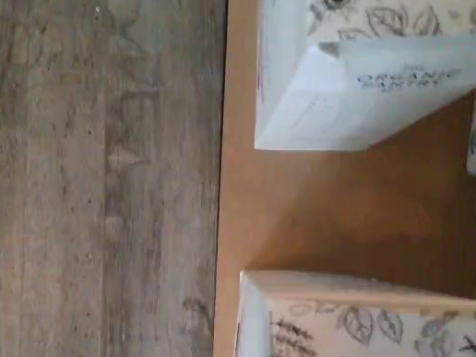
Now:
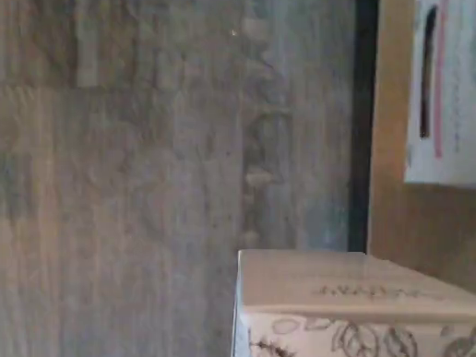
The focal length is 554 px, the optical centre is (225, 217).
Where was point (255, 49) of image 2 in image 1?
[121, 26]
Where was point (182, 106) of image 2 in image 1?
[39, 81]
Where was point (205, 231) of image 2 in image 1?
[61, 215]
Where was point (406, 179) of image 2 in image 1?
[255, 145]
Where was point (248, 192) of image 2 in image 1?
[110, 173]
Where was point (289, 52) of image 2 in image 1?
[154, 30]
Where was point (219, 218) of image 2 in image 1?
[77, 201]
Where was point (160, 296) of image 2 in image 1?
[8, 288]
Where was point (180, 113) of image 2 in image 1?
[37, 89]
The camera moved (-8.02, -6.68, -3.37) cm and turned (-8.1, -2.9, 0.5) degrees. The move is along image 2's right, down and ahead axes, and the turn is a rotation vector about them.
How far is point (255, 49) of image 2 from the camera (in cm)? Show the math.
In image 1: (121, 26)
Lens distortion: small
Without the rotation = (121, 26) rotated by (8.1, 2.9, -0.5) degrees = (142, -64)
Disparity in x = 142 - 255 = -113 px
Pixels from centre = 142 - 225 = -83 px
Depth = (focal length * move right - pixels from centre * move ahead) / disparity = (554 * (-8.02) - (-83) * (-3.37)) / (-113) = (-4443.08 - 279.71) / (-113) = -4722.79 / (-113) = 41.8 cm
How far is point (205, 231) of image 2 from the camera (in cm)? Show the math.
In image 1: (61, 215)
Lens distortion: small
Without the rotation = (61, 215) rotated by (8.1, 2.9, -0.5) degrees = (89, 138)
Disparity in x = 89 - 205 = -116 px
Pixels from centre = 89 - 225 = -136 px
Depth = (focal length * move right - pixels from centre * move ahead) / disparity = (554 * (-8.02) - (-136) * (-3.37)) / (-116) = (-4443.08 - 458.32) / (-116) = -4901.4 / (-116) = 42.3 cm
